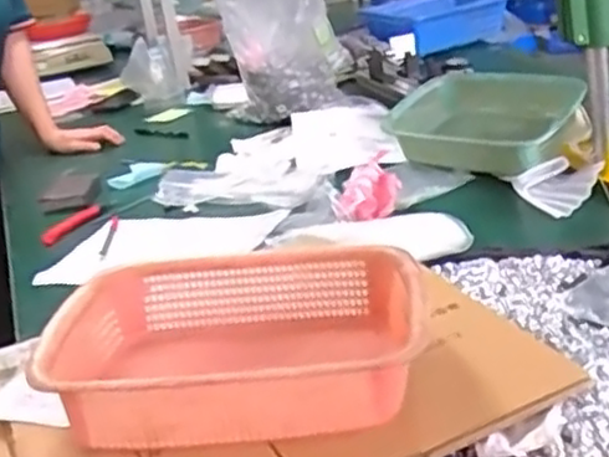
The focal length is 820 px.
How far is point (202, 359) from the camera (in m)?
0.641
